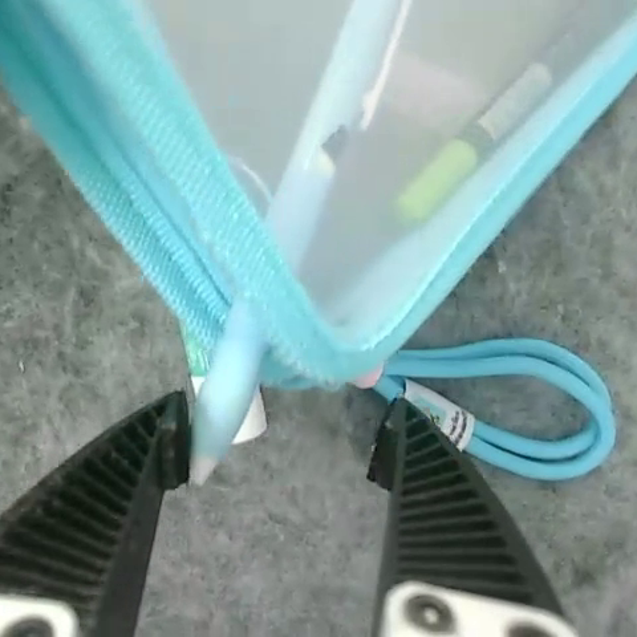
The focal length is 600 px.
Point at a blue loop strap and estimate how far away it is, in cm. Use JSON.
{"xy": [563, 458], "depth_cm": 20.6}
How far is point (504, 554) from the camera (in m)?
0.09
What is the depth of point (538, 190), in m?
0.20
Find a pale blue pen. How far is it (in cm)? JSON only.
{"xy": [368, 39], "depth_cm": 19.5}
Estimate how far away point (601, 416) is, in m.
0.20
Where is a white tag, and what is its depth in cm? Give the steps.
Pixel: (454, 418)
Opposite edges: (415, 382), (471, 437)
Apparent span = √((471 - 415)² + (437 - 382)²) = 78 px
Physical span ≈ 2.7 cm
Depth = focal length × physical span / apparent span = 600 × 2.7 / 78 = 20.8 cm
